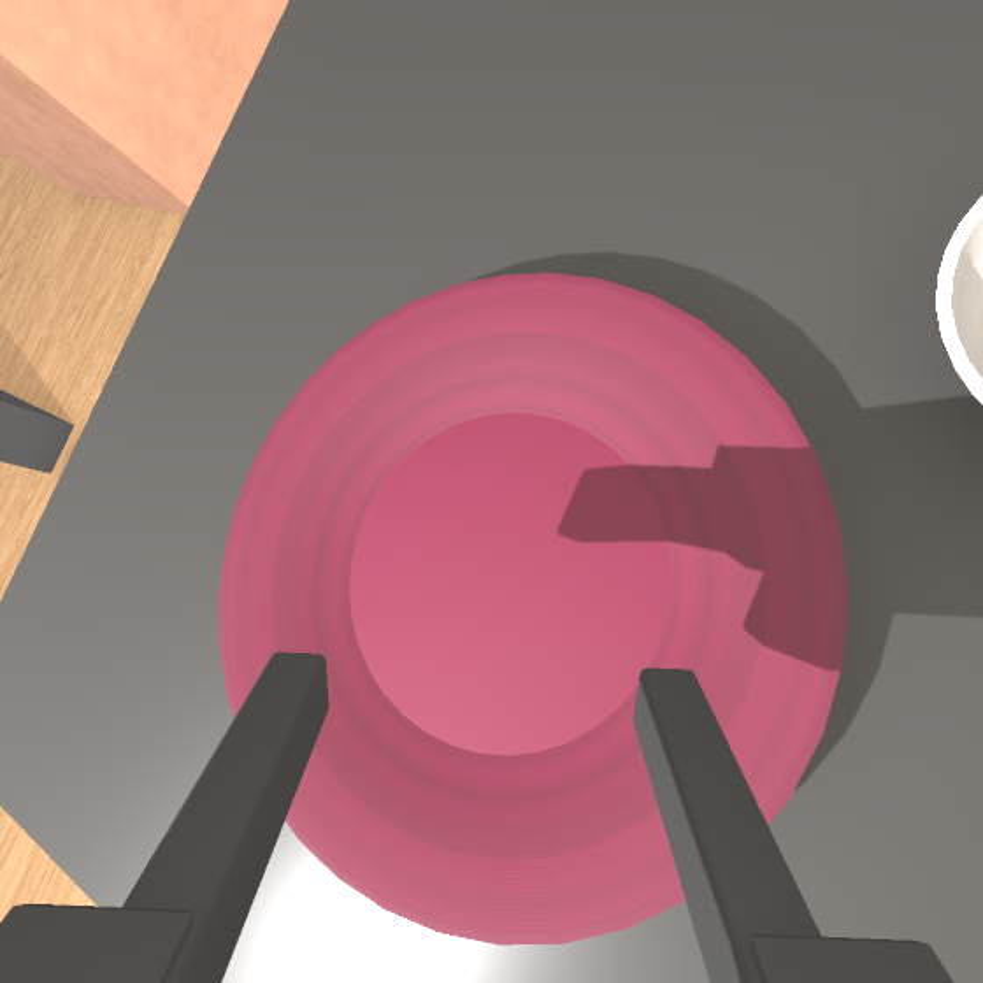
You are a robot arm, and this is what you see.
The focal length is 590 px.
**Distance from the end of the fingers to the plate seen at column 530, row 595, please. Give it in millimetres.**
60 millimetres, roughly.

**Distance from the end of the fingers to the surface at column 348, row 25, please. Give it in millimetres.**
310 millimetres, roughly.

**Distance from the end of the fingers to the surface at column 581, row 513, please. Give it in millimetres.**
74 millimetres, roughly.

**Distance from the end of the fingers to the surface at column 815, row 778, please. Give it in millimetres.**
93 millimetres, roughly.

